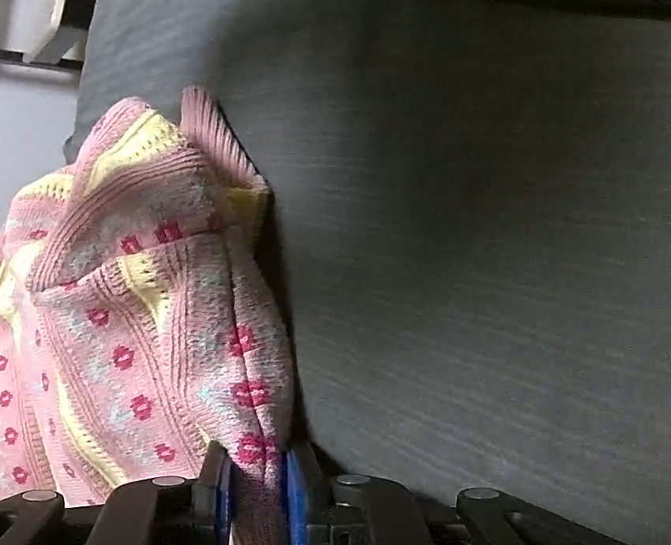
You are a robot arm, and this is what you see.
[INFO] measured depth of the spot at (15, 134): 1275 mm.
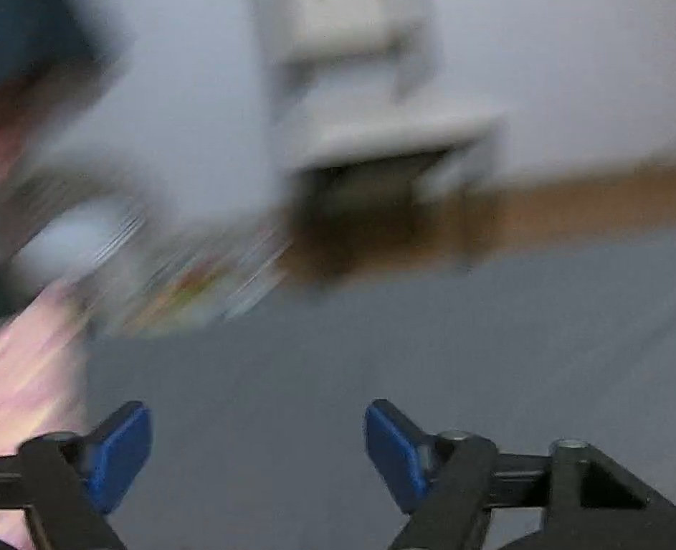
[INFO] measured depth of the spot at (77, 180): 1379 mm.
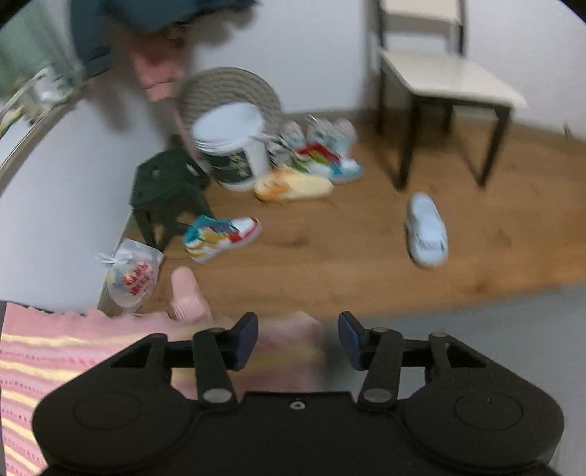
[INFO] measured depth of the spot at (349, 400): 57 mm.
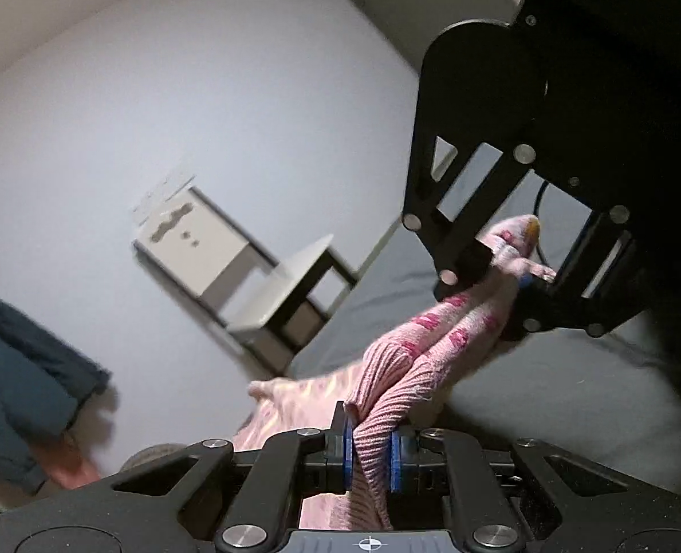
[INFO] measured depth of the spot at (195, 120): 1723 mm.
